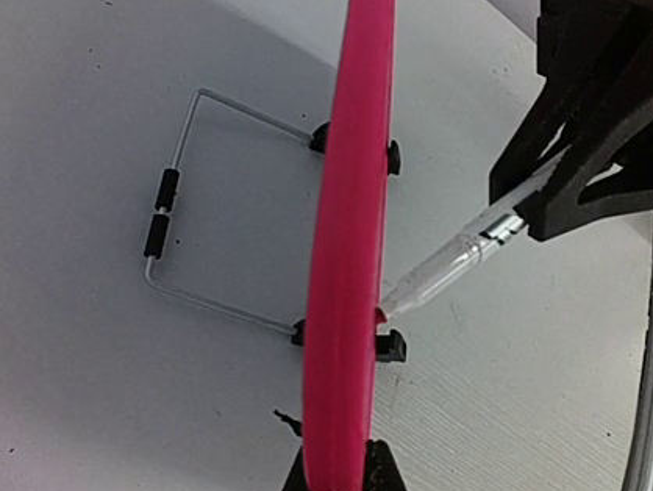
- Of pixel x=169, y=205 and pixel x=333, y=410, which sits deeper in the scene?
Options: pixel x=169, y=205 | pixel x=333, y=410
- pixel x=169, y=205
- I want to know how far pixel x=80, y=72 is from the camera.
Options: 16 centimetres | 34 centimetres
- 34 centimetres
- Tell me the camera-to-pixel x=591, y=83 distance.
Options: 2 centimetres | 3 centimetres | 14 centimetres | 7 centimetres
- 14 centimetres
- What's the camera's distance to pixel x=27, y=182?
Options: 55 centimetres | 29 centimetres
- 29 centimetres
